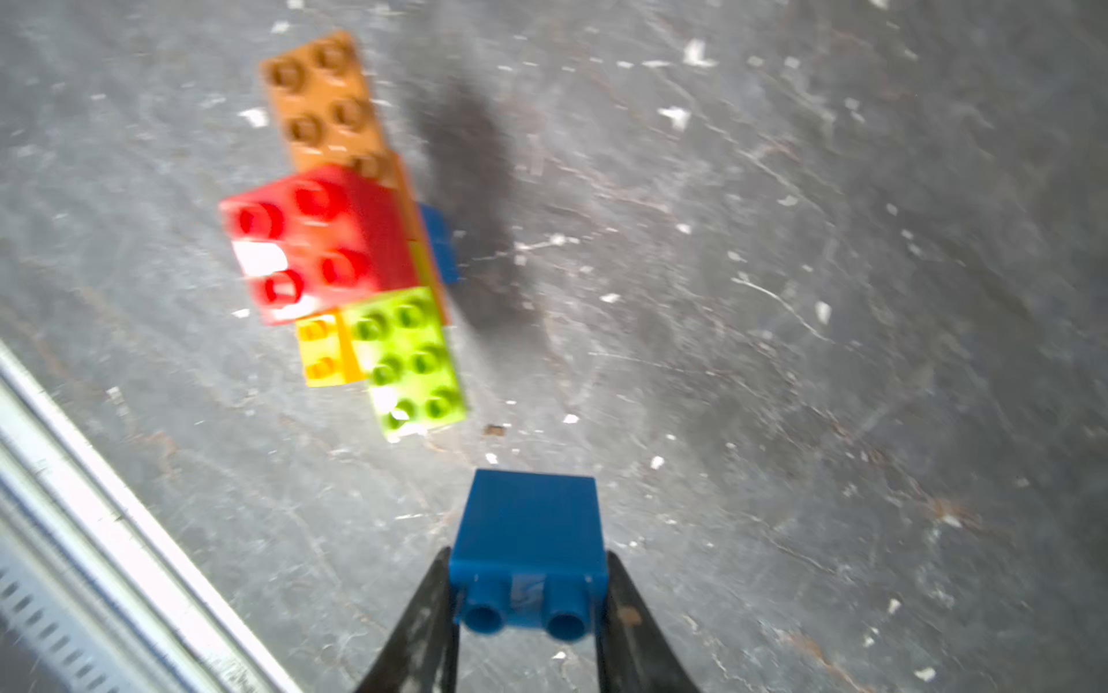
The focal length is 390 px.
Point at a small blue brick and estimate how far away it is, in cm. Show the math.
Position in the image: (528, 561)
Opposite edges: (453, 549), (606, 561)
Apparent size = √((606 − 453)² + (561 − 549)²) = 153 px
Actual size ≈ 3.2 cm
Distance = focal length × actual size ÷ apparent size = 390 × 3.2 ÷ 153 = 8.2 cm
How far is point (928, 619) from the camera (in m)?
0.213
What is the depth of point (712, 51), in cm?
17.1
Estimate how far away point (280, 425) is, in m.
0.215
